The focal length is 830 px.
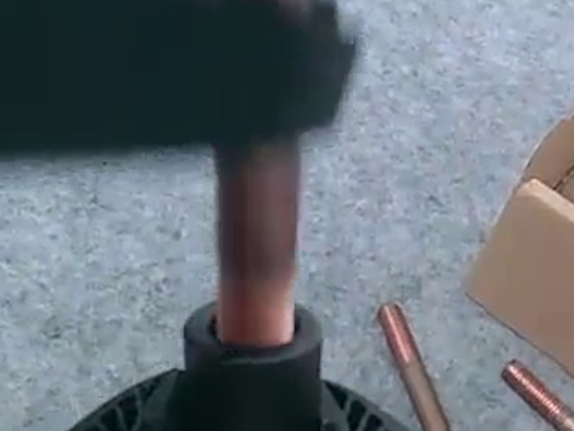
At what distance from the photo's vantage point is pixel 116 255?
0.329m

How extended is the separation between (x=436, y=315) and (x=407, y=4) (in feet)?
0.680

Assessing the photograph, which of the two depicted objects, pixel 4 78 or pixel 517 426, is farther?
pixel 517 426

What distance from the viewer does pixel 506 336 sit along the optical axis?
0.335 m

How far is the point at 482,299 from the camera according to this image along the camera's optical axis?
33.9 centimetres

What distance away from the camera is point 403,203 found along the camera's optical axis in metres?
0.373

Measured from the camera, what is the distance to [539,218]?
0.297 metres

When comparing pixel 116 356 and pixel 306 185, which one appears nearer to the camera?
pixel 116 356

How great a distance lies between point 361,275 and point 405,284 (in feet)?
0.062

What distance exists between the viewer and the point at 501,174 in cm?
39.6

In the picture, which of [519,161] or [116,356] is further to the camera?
[519,161]

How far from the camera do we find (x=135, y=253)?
33.1cm

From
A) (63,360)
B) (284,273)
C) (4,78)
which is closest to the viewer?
(4,78)

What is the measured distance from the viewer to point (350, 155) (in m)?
0.386

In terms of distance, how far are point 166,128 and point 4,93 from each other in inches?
0.72

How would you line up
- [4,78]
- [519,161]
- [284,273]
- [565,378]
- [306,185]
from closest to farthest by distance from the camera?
[4,78]
[284,273]
[565,378]
[306,185]
[519,161]

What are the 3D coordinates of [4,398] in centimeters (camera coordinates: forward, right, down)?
(28.2, -9.6, 6.3)

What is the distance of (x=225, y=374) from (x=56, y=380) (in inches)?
7.58

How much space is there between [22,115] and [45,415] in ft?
0.683

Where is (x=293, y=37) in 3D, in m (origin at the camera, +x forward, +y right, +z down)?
(0.098, 0.001, -0.021)

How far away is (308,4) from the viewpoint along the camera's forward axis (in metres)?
0.098

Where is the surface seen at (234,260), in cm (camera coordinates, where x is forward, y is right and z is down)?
(11.5, -0.7, 0.6)

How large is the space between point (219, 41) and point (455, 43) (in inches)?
14.94
